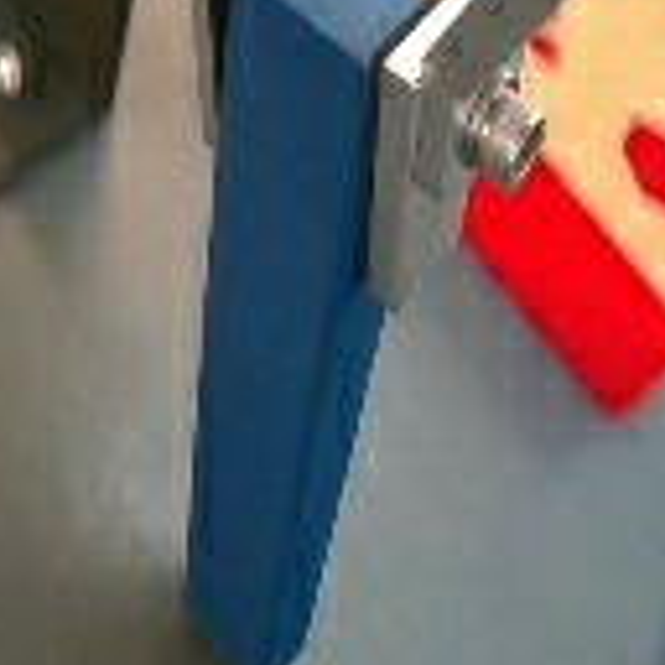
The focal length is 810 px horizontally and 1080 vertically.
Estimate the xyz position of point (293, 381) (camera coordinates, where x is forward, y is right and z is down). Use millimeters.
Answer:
(160, -8, 7)

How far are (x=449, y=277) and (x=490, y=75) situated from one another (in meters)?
0.215

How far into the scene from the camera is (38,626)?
0.711 feet

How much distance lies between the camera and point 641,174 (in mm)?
340

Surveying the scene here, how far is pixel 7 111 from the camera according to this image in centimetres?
26.7

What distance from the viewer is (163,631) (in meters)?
0.230

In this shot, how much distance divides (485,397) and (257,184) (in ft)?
0.604

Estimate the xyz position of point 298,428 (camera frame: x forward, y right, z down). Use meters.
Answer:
(0.165, -0.007, 0.015)

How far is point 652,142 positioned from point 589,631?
148 mm

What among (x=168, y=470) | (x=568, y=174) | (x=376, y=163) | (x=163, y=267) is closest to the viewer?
(x=376, y=163)

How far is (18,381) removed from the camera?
0.240 metres

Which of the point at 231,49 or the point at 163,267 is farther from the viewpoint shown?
the point at 163,267

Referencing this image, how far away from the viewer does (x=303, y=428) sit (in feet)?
0.540

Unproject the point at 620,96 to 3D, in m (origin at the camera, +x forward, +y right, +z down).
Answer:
(0.328, 0.113, -0.070)

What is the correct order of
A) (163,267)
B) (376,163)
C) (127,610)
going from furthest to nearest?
1. (163,267)
2. (127,610)
3. (376,163)

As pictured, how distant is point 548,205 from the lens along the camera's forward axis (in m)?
0.305

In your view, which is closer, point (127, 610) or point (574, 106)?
point (127, 610)

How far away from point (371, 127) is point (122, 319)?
0.512 feet

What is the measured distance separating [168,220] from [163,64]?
5.5 centimetres

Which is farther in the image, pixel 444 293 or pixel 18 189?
pixel 444 293

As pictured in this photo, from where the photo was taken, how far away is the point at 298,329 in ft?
0.501

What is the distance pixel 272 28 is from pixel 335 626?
0.532 ft

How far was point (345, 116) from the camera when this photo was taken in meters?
0.126
